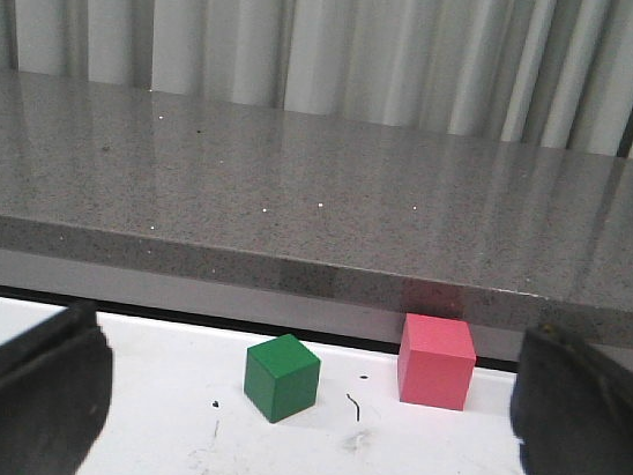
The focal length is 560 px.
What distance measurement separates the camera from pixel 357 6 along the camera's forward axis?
42.39 inches

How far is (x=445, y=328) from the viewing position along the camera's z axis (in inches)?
21.51

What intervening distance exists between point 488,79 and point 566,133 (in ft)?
0.630

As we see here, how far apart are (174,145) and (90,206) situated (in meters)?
0.256

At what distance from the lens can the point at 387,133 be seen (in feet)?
3.527

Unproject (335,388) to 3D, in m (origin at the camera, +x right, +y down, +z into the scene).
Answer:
(0.018, 0.144, 0.544)

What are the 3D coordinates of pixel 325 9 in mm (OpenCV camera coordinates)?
(16, -421, 1044)

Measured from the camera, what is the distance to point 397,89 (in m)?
1.104

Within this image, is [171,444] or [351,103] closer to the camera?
[171,444]

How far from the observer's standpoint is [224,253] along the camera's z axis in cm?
57.7

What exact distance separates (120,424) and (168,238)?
0.184 meters

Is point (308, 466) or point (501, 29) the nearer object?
point (308, 466)

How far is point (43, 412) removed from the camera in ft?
0.260

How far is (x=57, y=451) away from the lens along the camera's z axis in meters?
0.084

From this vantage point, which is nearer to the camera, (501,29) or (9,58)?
(501,29)

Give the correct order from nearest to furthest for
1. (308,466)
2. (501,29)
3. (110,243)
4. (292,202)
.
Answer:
(308,466) < (110,243) < (292,202) < (501,29)

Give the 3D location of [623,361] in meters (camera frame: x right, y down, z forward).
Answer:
(0.311, 0.125, 0.577)

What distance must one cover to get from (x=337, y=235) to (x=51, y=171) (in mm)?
366

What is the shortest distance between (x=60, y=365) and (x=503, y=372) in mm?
575

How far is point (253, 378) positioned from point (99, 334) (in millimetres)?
425

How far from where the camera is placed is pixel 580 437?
0.269 feet

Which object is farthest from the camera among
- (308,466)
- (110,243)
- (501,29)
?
(501,29)

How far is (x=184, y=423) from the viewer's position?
19.13 inches
